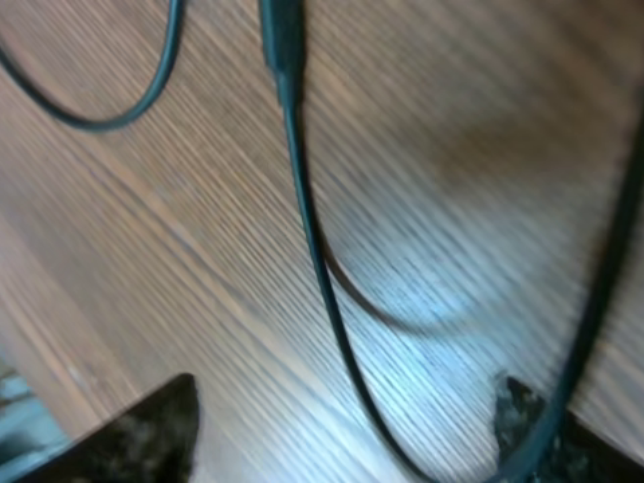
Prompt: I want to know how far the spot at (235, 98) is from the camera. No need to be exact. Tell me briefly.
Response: 151 millimetres from the camera.

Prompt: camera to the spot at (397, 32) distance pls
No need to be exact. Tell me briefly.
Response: 113 millimetres.

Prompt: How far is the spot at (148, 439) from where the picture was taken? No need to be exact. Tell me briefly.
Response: It's 73 millimetres away.

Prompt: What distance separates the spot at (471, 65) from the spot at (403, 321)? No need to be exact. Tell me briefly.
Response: I get 78 millimetres.

